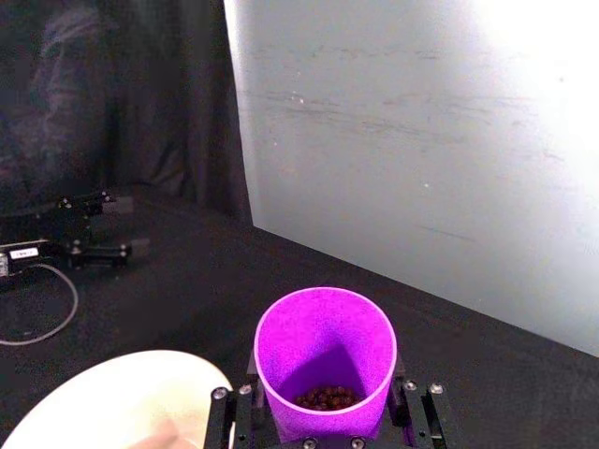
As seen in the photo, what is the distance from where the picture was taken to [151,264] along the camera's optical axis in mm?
538

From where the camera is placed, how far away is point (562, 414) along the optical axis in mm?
314

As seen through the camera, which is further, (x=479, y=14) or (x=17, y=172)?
(x=17, y=172)

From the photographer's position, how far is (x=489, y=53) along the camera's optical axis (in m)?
0.592

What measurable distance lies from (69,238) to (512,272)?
0.711 metres

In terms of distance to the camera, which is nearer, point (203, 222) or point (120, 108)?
point (203, 222)

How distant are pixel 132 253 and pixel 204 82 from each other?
601 millimetres

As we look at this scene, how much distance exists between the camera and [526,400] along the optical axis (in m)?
0.327

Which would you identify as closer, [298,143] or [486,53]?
[486,53]

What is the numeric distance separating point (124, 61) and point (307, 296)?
2.578 ft

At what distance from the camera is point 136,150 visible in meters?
0.832

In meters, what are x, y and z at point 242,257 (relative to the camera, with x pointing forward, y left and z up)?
(0.553, 0.084, -0.049)

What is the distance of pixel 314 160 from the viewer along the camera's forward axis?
2.918 feet

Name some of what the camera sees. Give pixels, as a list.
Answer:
- beans (325, 398)

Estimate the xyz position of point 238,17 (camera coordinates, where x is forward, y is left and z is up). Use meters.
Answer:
(0.896, 0.148, 0.509)

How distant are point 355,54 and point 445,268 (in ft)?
1.564

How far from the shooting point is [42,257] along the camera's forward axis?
37.5cm

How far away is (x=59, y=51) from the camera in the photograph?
0.676m
